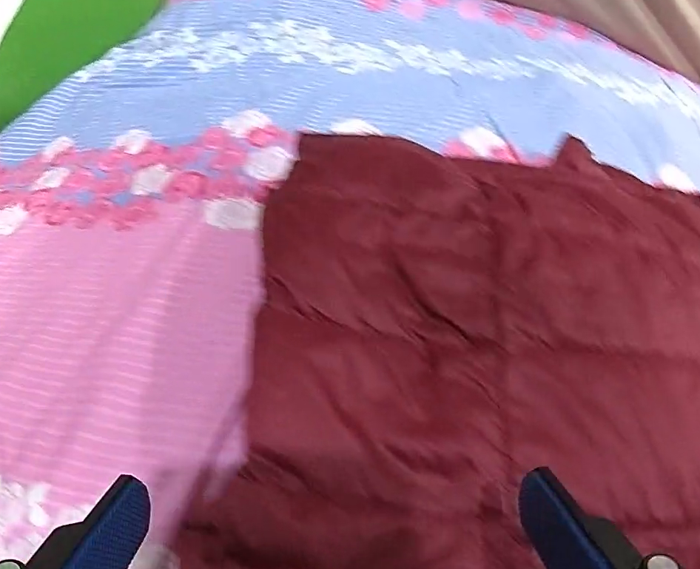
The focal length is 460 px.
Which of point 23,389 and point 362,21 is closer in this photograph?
point 23,389

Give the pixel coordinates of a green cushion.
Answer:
[13, 23]

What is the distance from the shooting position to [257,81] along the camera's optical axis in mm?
383

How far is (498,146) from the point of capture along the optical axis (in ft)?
1.143

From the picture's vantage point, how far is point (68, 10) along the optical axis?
1.229 ft

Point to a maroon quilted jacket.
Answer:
(518,394)

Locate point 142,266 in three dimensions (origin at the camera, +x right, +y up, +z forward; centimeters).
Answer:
(-11.9, 1.3, 24.3)

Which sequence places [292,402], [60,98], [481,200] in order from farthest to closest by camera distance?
[60,98], [481,200], [292,402]

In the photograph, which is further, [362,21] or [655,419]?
[362,21]

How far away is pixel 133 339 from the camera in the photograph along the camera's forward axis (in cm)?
21.4

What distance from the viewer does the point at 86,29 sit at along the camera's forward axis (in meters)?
0.397

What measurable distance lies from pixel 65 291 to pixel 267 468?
6.62 inches

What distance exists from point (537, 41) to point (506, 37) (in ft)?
0.135

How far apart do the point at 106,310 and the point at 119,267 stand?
3.1cm

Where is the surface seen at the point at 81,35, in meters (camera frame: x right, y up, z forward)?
(-0.296, 0.299, 0.397)

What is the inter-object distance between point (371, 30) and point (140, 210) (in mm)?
314

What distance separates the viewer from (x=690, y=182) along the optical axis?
13.19 inches

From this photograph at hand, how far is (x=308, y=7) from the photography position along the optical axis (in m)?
0.423

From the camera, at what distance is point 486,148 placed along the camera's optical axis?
0.346 meters
